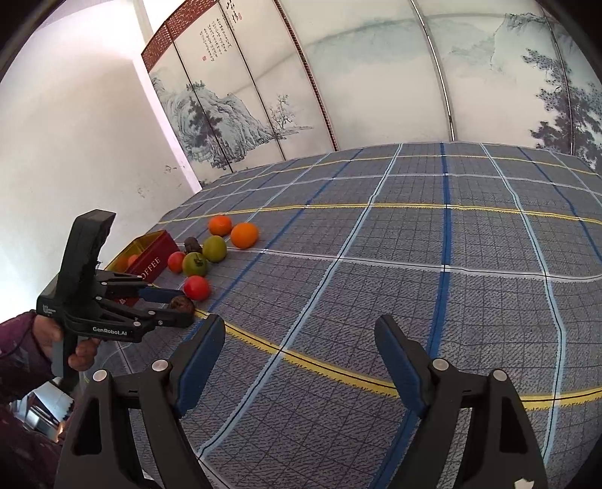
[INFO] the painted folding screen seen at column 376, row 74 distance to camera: 61.5 cm
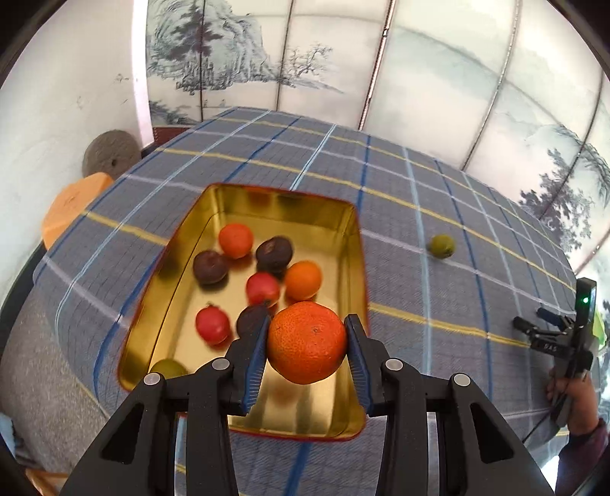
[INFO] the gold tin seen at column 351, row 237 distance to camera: 25.7 cm
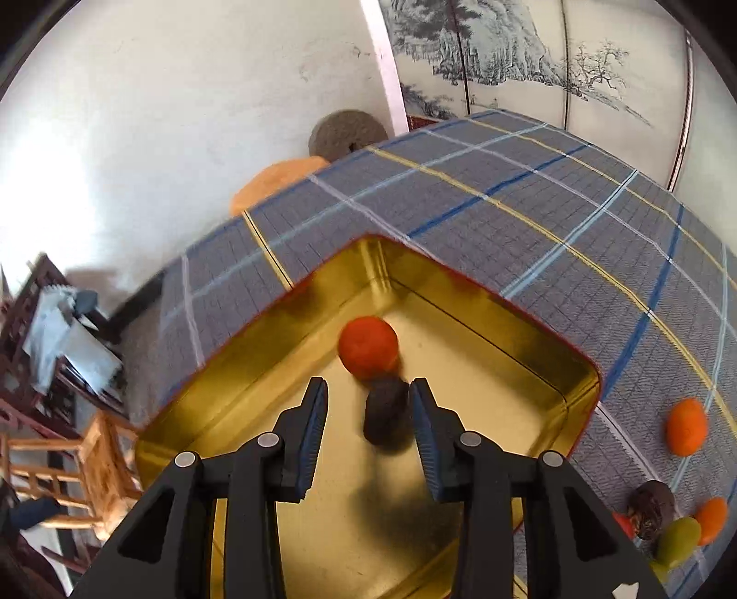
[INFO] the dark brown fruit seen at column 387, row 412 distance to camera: 14.3 cm
